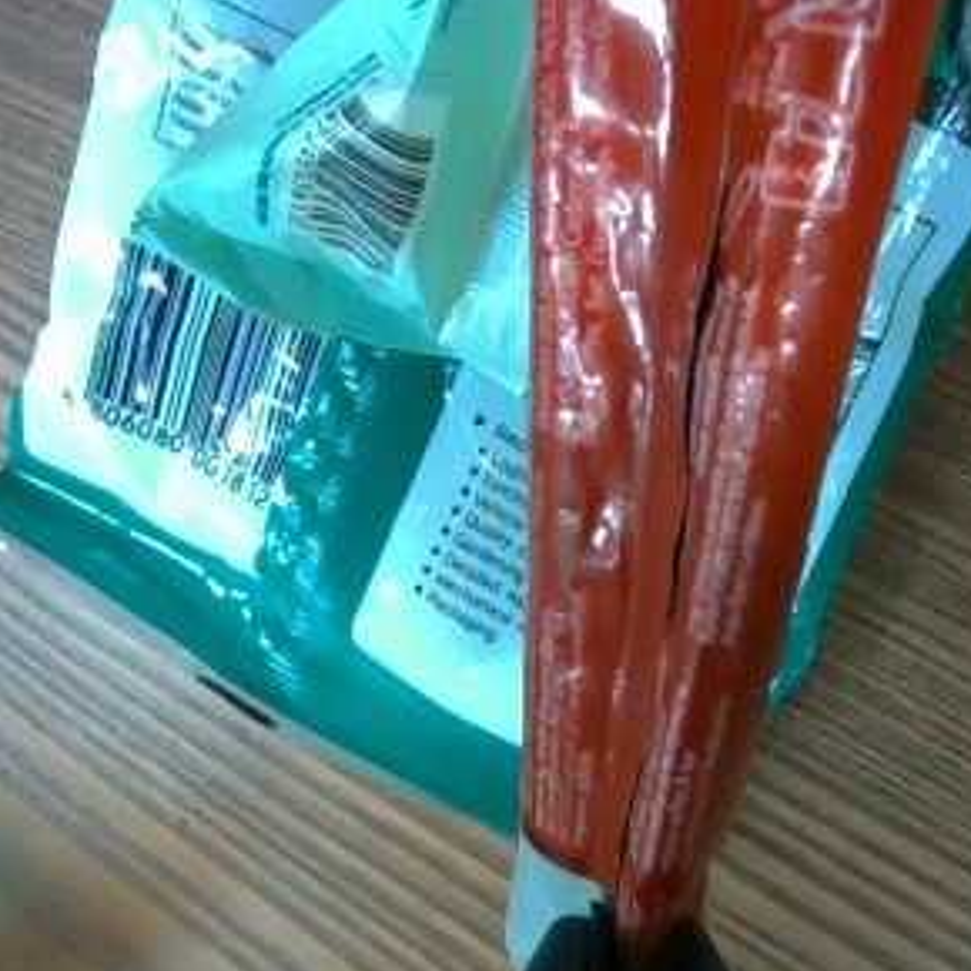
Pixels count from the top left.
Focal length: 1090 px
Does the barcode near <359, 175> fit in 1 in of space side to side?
yes
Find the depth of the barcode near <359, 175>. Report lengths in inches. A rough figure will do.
4 in
